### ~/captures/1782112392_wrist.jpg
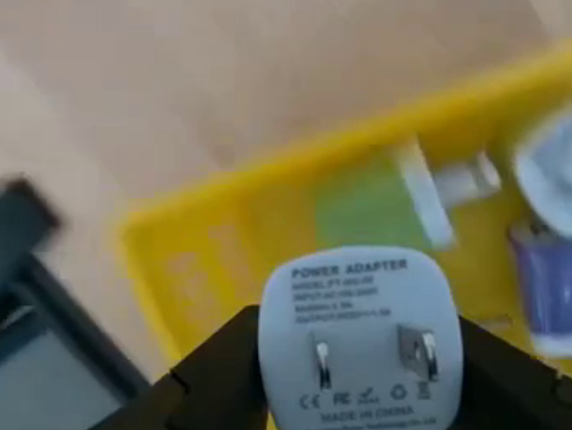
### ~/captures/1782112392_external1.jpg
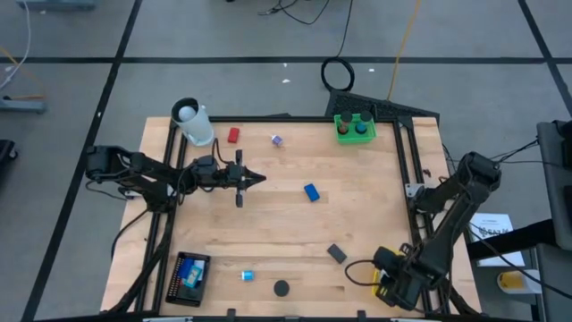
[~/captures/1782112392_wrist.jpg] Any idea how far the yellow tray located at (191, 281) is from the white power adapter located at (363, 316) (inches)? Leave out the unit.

4.0

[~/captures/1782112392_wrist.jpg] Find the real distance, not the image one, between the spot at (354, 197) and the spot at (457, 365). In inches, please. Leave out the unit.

2.7

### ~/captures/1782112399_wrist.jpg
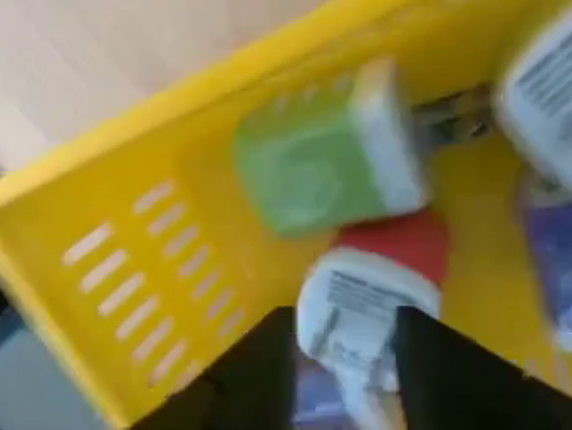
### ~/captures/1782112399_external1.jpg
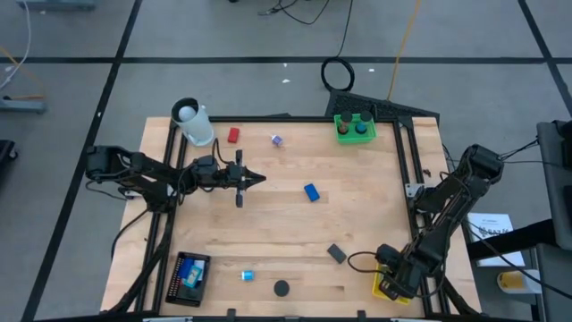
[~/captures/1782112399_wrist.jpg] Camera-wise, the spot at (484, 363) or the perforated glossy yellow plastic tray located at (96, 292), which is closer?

spot at (484, 363)

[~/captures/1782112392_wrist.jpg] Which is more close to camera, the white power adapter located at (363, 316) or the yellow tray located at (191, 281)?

white power adapter

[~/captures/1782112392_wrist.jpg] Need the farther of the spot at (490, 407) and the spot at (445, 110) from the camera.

spot at (445, 110)

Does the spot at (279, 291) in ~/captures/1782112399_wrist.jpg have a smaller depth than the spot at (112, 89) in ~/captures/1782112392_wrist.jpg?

Yes

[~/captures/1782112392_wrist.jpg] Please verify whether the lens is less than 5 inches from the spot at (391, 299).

Yes

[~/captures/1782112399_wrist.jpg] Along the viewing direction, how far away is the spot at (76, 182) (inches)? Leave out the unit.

4.8

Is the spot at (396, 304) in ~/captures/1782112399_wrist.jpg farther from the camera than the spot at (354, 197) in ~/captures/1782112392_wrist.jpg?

No

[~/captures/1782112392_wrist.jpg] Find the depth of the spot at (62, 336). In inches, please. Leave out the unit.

9.3

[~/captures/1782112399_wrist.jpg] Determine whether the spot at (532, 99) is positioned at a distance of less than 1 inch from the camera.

No

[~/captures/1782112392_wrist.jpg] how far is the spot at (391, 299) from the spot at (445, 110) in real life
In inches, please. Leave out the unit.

2.5

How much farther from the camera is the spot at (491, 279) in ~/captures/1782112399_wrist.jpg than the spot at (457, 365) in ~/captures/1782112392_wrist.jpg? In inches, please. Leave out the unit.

2.6

